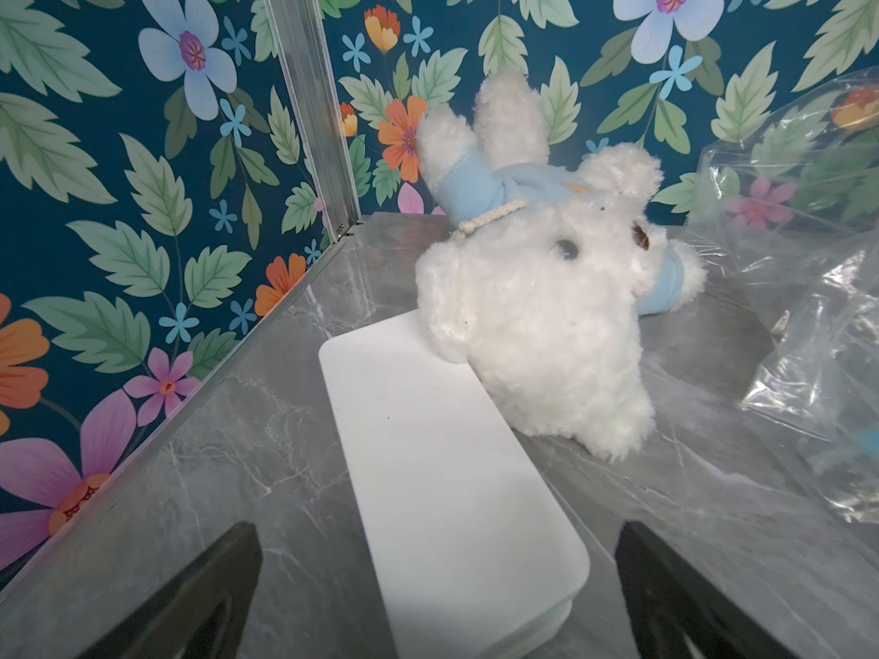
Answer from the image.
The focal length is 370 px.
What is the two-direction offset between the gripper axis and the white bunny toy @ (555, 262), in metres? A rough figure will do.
right: 0.05m, then up: 0.04m
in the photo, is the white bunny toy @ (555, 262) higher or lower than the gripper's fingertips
higher
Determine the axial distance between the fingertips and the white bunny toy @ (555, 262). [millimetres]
approx. 109mm
